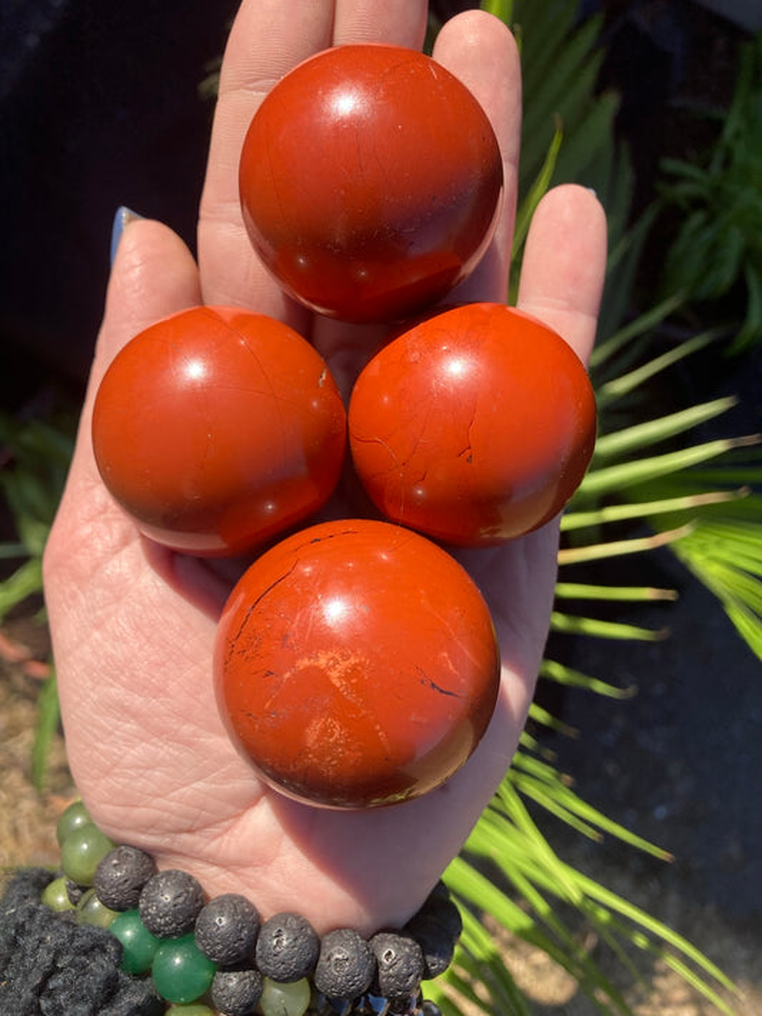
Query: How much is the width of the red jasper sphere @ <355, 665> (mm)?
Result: About 44 millimetres.
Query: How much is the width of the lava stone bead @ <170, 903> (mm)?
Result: About 12 millimetres.
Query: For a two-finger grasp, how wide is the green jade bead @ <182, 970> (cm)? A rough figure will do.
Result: roughly 1 centimetre
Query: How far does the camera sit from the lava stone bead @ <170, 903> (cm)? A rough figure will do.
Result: About 23 centimetres from the camera.
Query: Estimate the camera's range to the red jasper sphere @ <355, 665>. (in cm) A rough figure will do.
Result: The red jasper sphere @ <355, 665> sits about 21 centimetres away.
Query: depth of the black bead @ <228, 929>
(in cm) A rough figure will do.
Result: Approximately 23 centimetres.
